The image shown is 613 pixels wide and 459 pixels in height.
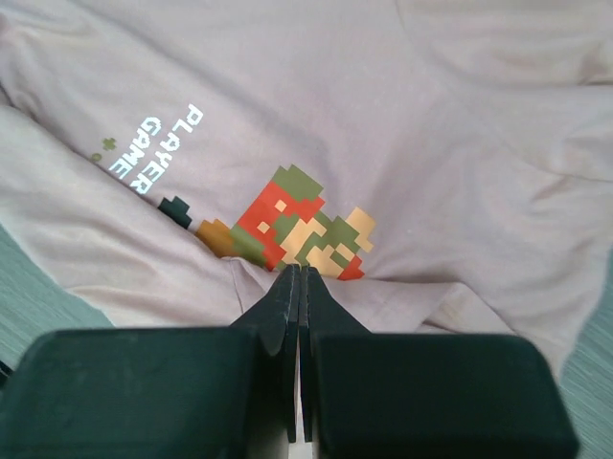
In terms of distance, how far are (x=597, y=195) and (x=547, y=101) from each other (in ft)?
0.23

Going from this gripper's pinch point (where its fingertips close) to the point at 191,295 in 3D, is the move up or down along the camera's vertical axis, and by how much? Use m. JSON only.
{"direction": "down", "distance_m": 0.031}

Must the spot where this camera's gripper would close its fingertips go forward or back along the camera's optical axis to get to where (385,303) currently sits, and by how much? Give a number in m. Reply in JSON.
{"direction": "forward", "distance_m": 0.102}

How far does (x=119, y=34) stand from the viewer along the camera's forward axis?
278 mm

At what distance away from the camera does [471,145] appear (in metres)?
0.26

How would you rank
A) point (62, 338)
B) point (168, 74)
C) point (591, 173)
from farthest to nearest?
1. point (168, 74)
2. point (591, 173)
3. point (62, 338)

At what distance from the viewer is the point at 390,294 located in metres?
0.25

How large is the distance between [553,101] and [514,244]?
0.318 feet

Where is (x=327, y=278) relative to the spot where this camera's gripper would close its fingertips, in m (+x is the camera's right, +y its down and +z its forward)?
(0.016, 0.017, 0.117)

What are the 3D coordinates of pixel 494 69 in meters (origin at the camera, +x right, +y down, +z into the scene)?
(0.127, -0.109, 0.253)

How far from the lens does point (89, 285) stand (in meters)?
0.27

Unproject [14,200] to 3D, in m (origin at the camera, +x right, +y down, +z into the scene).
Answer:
(-0.217, -0.021, 0.275)

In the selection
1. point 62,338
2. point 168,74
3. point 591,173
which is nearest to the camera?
point 62,338

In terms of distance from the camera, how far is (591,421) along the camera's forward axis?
25.9 centimetres

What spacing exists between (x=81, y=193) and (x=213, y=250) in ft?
0.34

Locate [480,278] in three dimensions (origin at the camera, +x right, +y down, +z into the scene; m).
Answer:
(0.118, 0.034, 0.256)

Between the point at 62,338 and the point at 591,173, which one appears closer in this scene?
the point at 62,338

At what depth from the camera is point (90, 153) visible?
28.5cm

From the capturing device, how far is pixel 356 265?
10.53 inches

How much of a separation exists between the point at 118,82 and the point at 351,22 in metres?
0.18

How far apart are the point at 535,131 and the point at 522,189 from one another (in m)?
0.04

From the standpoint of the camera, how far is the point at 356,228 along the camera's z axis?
0.878 feet

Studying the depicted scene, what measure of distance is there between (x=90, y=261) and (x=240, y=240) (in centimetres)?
10.8

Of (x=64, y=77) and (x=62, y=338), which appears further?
(x=64, y=77)

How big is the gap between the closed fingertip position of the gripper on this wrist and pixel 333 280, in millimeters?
119

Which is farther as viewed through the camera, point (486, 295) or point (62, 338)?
point (486, 295)

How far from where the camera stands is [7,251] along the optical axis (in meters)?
0.30
